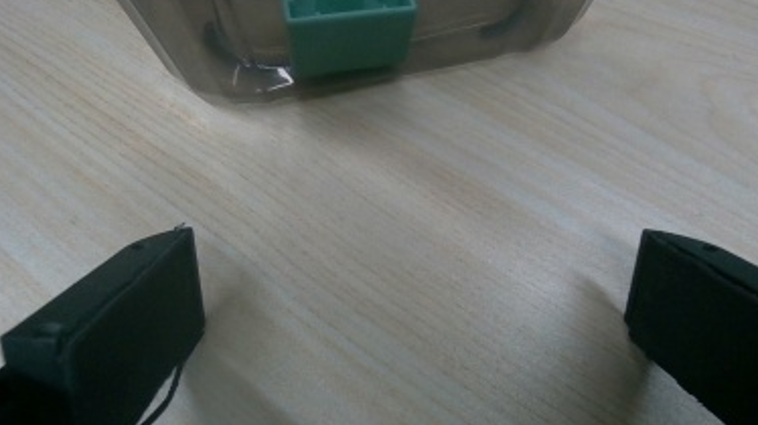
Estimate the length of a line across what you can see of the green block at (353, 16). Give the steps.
True size ≈ 3.1 cm
Endpoints: (286, 26), (414, 8)
Size in the image = sqrt((414 - 286)^2 + (26 - 8)^2) = 129 px
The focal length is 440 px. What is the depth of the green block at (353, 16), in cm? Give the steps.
Depth = focal length * true size / size in the image = 440 * 3.1 / 129 = 10.6 cm
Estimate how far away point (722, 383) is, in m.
0.07
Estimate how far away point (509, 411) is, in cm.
8.8
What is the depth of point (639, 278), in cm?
8.1
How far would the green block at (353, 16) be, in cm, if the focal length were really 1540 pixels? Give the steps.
Depth = focal length * true size / size in the image = 1540 * 3.1 / 129 = 37.0 cm
